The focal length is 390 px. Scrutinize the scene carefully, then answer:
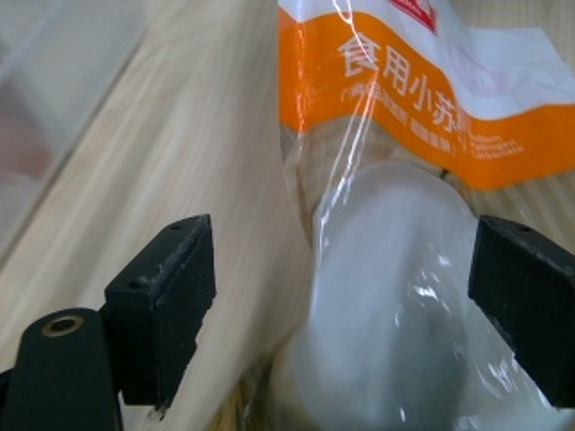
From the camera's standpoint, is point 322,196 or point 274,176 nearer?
point 322,196

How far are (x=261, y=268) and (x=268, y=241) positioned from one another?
0.43 inches

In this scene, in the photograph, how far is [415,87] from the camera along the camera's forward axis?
12.4 cm

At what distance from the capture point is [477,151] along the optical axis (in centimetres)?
15.1

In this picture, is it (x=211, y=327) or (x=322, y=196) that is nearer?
(x=322, y=196)

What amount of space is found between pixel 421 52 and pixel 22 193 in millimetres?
144

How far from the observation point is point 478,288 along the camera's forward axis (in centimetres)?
8.9

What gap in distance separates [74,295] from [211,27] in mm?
141

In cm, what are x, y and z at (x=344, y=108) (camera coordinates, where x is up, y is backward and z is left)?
(3.1, -11.1, -1.6)

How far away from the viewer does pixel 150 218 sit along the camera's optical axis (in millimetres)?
151

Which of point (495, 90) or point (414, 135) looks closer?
point (414, 135)

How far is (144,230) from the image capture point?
14.8 centimetres

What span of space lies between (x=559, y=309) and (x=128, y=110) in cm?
17.1

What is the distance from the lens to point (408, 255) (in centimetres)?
9.9

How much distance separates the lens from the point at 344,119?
4.34 inches

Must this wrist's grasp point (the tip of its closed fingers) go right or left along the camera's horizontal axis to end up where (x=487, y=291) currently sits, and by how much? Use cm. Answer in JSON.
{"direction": "right", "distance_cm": 3.0}

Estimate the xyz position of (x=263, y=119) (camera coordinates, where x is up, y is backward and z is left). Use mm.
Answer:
(42, -173, 10)

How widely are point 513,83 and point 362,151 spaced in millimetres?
111

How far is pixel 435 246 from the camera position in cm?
9.5

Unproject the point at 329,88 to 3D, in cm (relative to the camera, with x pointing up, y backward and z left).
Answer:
(3.7, -11.3, -1.2)

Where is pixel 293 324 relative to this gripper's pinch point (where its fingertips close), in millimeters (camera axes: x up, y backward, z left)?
(-30, -21, 14)

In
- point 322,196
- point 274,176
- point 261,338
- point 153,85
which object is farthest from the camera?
point 153,85

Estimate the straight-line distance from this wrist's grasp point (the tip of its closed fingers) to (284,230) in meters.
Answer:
0.041

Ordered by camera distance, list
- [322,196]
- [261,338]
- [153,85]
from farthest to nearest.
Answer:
[153,85]
[261,338]
[322,196]

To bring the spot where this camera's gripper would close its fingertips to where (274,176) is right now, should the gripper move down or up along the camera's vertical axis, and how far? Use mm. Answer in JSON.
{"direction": "up", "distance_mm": 23}

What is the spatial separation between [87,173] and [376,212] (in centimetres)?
11.7

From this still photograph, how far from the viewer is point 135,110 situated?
17.4 cm
